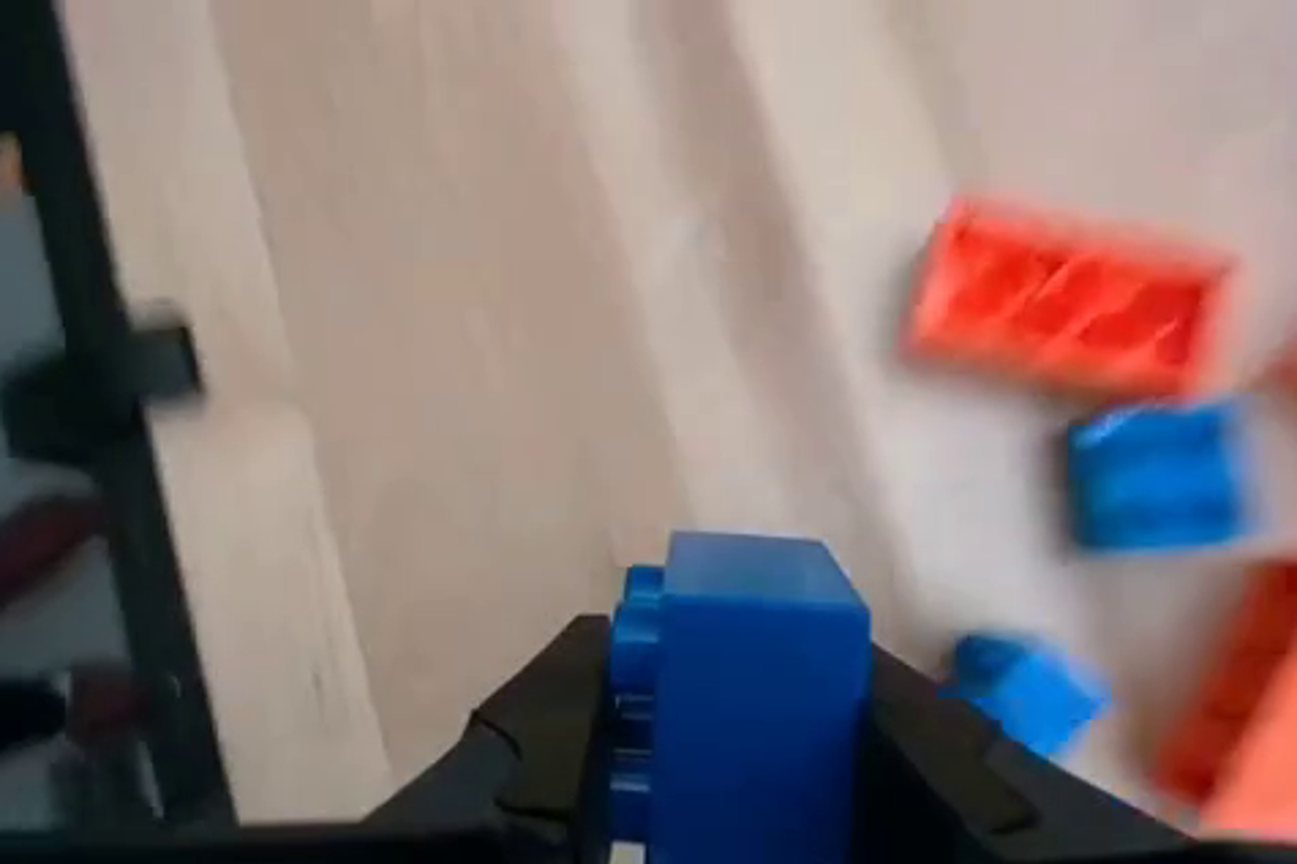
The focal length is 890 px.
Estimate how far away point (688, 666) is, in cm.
7.9
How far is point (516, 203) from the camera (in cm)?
23.3
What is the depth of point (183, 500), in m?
0.237
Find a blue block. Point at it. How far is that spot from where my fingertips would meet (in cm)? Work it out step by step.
Where the fingertips would meet: pixel (727, 646), depth ≈ 10.9 cm
Blue block: pixel (1156, 467), depth ≈ 19.6 cm
Forward = object depth - fingertip depth = 19.6 - 10.9 = 8.7 cm
Right of the fingertips ≈ 10.4 cm
Down from the fingertips ≈ -2.5 cm
Total distance = √(forward² + right² + down²) = √(8.7² + 10.4² + (-2.5)²) = 13.8 cm
